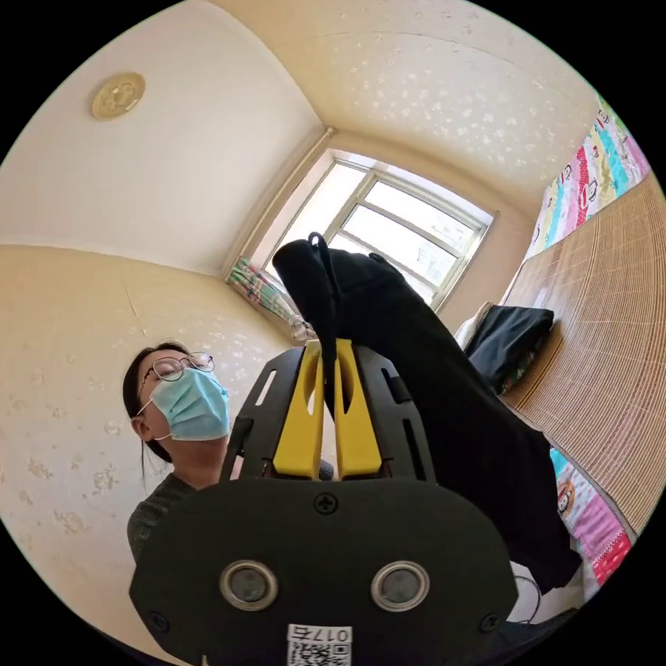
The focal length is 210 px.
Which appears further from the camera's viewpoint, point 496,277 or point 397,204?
point 397,204

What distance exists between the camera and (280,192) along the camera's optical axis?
2138 millimetres

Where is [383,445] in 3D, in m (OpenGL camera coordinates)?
(0.017, -0.037, -0.063)

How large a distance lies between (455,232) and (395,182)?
905 millimetres

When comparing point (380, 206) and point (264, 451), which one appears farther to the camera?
point (380, 206)

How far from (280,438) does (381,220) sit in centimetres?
246.3

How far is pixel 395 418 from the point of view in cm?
7.1

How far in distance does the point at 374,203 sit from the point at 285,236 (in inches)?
47.18

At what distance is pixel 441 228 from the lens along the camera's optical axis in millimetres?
1873

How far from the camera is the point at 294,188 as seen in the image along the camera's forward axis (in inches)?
84.19

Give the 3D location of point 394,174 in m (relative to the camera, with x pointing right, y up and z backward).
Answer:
(0.722, 1.831, -1.943)

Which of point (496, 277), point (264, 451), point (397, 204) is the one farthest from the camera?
point (397, 204)

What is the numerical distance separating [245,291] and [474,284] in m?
2.392

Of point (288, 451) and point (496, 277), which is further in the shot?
point (496, 277)

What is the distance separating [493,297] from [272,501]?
2043mm

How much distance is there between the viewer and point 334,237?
2281 millimetres

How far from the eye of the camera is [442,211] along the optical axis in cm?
186.4

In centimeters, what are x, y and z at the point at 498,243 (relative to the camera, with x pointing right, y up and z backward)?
(151.4, 83.0, -145.0)

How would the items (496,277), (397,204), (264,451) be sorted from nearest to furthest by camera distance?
(264,451)
(496,277)
(397,204)

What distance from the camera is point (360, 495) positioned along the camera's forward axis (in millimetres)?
44

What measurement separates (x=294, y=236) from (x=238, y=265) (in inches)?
31.64

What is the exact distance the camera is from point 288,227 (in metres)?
2.489

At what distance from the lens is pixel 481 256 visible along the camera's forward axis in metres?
1.527
